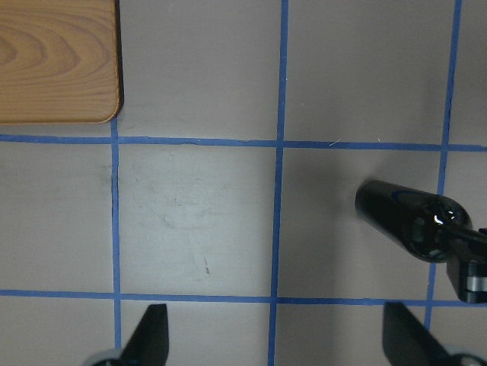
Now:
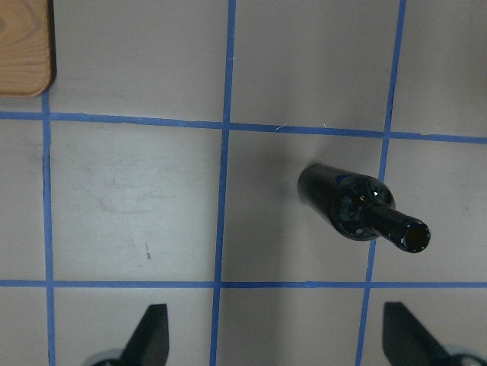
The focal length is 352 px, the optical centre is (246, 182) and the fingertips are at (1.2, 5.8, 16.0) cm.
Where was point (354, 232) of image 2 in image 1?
[428, 253]
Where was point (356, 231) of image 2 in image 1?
[430, 252]
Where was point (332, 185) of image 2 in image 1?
[392, 203]
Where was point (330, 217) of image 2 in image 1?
[401, 237]
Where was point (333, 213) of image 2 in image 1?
[405, 233]
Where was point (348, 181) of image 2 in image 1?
[416, 200]
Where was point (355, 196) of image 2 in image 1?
[428, 217]
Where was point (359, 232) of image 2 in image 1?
[433, 253]
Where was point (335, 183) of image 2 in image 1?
[393, 199]
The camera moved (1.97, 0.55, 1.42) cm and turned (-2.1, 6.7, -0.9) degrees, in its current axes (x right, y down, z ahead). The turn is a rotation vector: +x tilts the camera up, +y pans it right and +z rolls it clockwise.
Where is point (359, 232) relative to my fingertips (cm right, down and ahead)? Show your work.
In image 1: (433, 253)
Lens distortion: too large to triangulate
Depth ≈ 36.1 cm
Right of the camera = (x - centre x) × depth / focal length = (359 - 246) × 36.1 / 352 = 11.6 cm
Down from the camera = (y - centre y) × depth / focal length = (232 - 182) × 36.1 / 352 = 5.1 cm
From the fingertips = (right, down, depth) - fingertips = (11.6, 5.1, 36.1) - (1.2, 5.8, 16.0) = (10.4, -0.7, 20.1) cm
Between the fingers? no
